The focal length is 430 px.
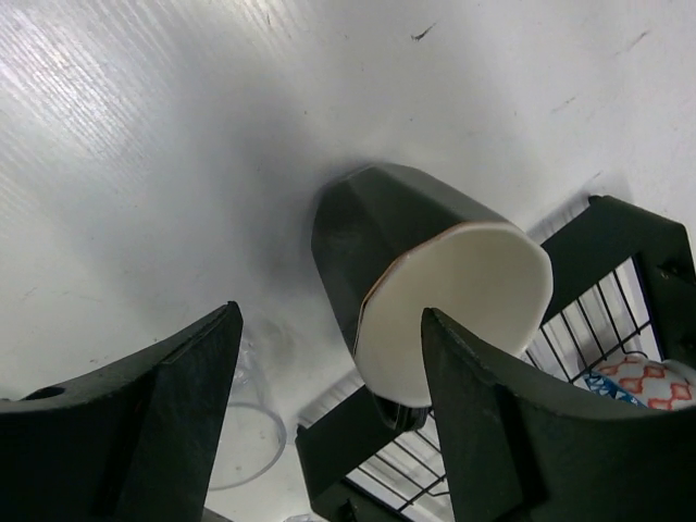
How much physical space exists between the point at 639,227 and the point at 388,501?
11.84 inches

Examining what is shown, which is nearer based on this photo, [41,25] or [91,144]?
[41,25]

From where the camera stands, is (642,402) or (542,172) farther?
(642,402)

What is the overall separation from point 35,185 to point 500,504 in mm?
224

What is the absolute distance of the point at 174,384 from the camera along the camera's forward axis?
0.307 feet

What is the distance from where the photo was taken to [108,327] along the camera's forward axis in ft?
0.785

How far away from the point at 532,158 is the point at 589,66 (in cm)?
6.0

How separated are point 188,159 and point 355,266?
0.108 meters

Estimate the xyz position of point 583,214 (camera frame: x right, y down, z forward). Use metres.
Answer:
(0.155, -0.032, 0.276)

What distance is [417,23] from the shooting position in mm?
211

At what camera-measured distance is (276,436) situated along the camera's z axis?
0.321 meters

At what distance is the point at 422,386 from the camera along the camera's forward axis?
176mm

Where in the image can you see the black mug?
(425, 276)

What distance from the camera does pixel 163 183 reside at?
0.694ft

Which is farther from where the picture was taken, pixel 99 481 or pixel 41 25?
pixel 41 25

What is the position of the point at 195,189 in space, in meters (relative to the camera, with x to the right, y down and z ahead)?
(-0.078, -0.038, 0.218)

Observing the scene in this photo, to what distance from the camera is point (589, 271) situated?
24.5 centimetres

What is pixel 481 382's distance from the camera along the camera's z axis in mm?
82
